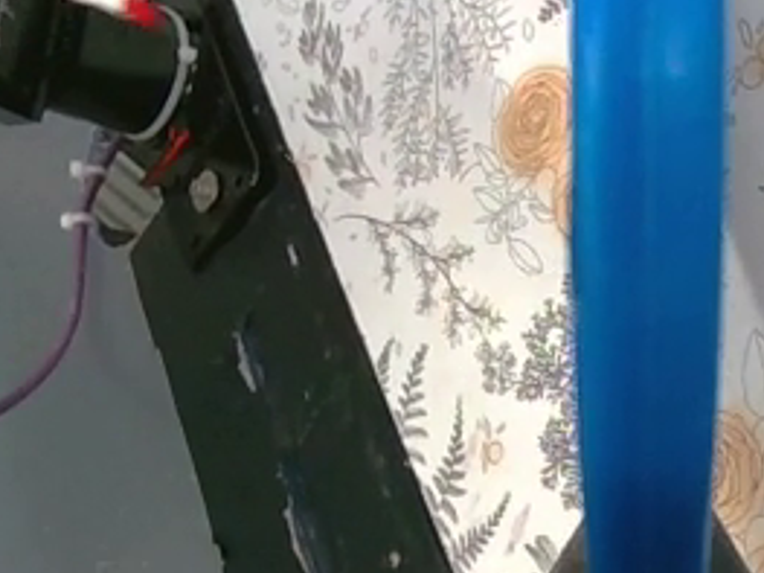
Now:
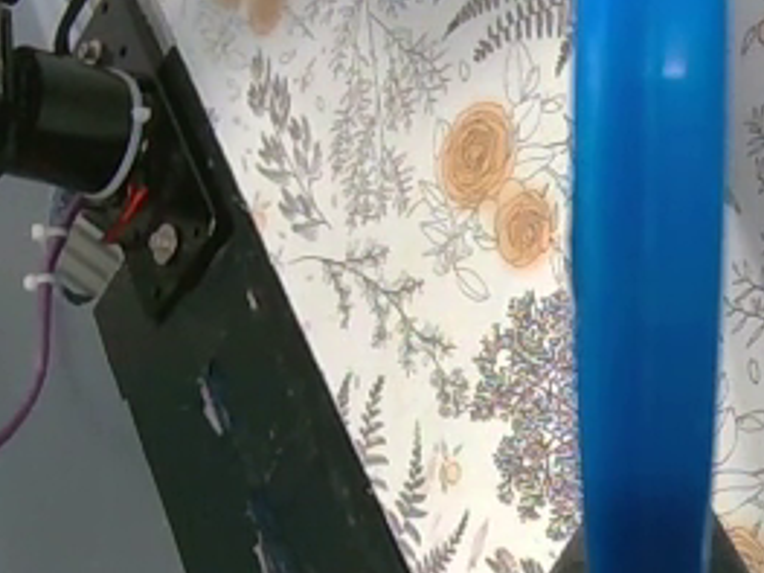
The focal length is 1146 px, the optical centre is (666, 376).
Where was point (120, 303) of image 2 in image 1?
[157, 248]
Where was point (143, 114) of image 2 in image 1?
[189, 55]
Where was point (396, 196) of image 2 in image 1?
[449, 158]
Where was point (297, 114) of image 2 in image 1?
[349, 65]
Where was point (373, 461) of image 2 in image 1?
[412, 433]
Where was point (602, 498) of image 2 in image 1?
on the gripper
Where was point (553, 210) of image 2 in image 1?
hidden
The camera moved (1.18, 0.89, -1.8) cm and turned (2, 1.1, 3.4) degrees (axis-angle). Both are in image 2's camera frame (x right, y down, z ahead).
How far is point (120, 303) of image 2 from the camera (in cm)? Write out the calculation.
In image 1: (157, 248)
Lens distortion: small
Without the rotation = (157, 248) rotated by (-2, -1.1, -3.4) degrees = (126, 319)
Shift in y = 319 − 303 = 16 px
Pixels from centre = 319 − 376 = -57 px
Depth = (focal length × move down − pixels from centre × move ahead) ÷ shift = (1146 × 0.89 − (-57) × (-1.8)) ÷ 16 = (1019.94 − 102.6) ÷ 16 = 917.34 ÷ 16 = 57.3 cm
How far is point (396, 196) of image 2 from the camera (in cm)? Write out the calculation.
In image 1: (449, 158)
Lens distortion: small
Without the rotation = (449, 158) rotated by (-2, -1.1, -3.4) degrees = (416, 212)
Shift in x = 416 − 396 = 20 px
Pixels from centre = 416 − 666 = -250 px
Depth = (focal length × move right − pixels from centre × move ahead) ÷ shift = (1146 × 1.18 − (-250) × (-1.8)) ÷ 20 = (1352.28 − 450) ÷ 20 = 902.28 ÷ 20 = 45.1 cm
